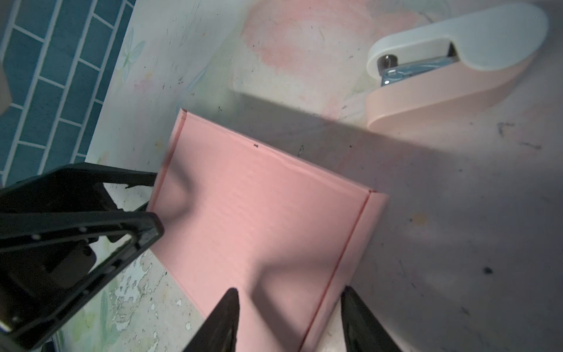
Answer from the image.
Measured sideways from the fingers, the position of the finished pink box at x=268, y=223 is 0.3 in left.
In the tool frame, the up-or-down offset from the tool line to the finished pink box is 0.9 in up.
